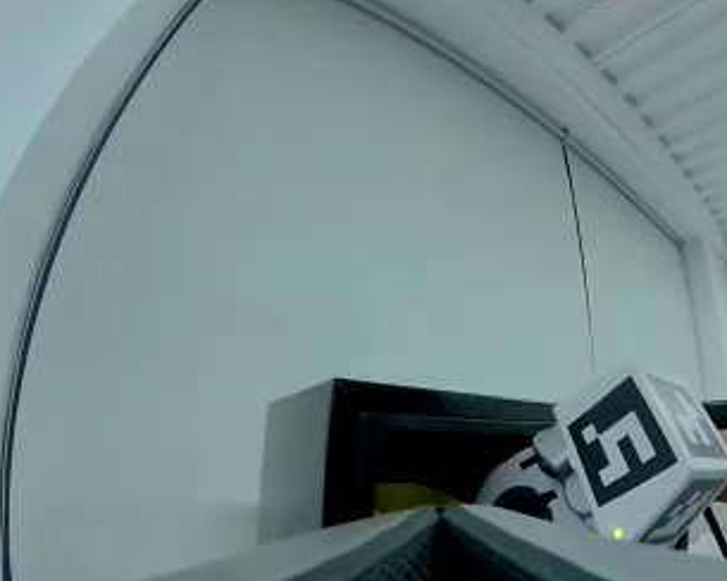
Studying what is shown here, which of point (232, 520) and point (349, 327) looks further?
point (349, 327)

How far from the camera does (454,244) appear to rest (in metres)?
1.101

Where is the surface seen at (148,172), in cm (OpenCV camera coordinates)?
(-49.3, -27.4, 78.2)

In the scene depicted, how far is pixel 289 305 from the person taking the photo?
82.4 centimetres

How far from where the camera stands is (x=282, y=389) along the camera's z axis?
29.83 inches

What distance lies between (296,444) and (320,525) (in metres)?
0.104

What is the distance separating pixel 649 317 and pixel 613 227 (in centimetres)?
56.4

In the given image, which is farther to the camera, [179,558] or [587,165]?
[587,165]

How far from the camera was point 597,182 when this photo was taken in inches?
69.52

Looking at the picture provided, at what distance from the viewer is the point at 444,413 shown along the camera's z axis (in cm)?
25.6

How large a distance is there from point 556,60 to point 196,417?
2.019m

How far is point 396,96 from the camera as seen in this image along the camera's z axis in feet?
3.953

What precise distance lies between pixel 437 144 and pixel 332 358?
2.762ft

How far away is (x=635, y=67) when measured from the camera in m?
1.508

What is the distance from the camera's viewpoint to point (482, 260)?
1.135 m

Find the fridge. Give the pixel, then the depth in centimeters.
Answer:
(377, 441), 22.8 centimeters

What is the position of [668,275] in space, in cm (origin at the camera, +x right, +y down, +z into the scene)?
(209.4, -16.6, 196.6)

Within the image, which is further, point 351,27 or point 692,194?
point 692,194
